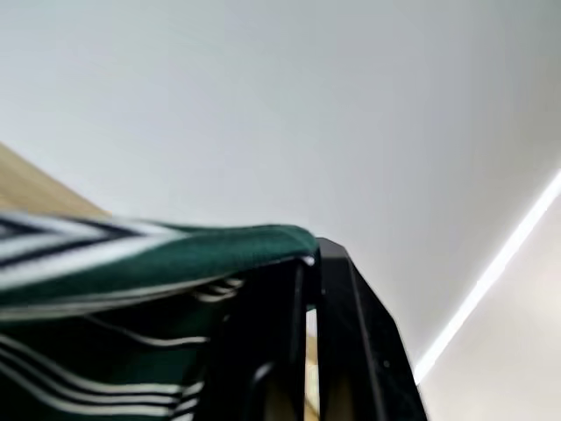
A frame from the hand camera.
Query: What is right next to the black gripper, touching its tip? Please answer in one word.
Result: Fabric
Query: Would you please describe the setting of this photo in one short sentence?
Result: It appears to be an indoor space with a plain, pale wall and a bright strip of light.
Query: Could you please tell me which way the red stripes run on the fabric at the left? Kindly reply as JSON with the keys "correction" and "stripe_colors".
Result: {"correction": "The stripes on the fabric are not red.", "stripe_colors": ["white", "black"]}
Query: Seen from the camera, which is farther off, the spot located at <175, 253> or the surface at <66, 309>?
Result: surface at <66, 309>
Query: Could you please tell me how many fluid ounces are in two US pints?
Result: 32 US fluid ounces
